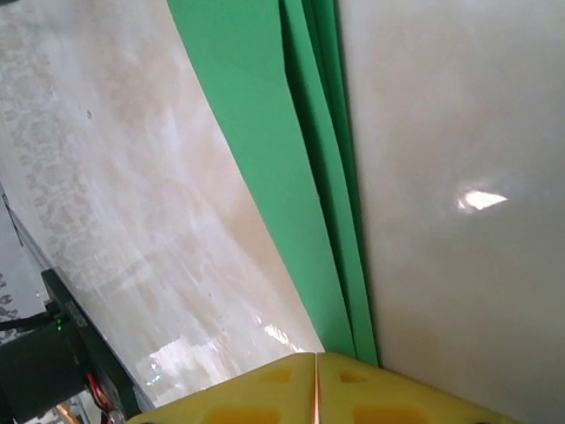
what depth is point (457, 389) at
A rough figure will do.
Roughly 7 centimeters.
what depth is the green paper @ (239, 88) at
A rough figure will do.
Roughly 8 centimeters.
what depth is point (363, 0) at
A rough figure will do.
Roughly 6 centimeters.
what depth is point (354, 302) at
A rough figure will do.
Roughly 8 centimeters.
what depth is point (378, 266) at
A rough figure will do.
Roughly 7 centimeters.
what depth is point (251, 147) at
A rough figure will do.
Roughly 9 centimeters.
